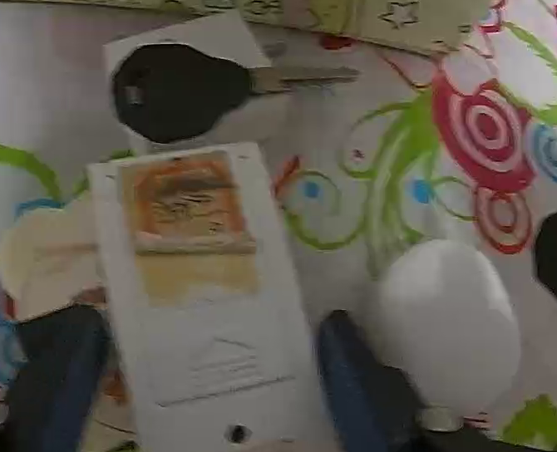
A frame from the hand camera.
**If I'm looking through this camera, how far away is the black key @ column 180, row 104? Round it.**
0.13 metres

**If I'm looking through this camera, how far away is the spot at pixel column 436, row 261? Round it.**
0.15 metres

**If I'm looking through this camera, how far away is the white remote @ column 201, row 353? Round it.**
0.11 metres

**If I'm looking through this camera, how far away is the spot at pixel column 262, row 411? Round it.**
0.11 metres

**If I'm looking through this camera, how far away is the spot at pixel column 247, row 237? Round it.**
0.12 metres

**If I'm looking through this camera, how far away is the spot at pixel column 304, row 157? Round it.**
0.17 metres

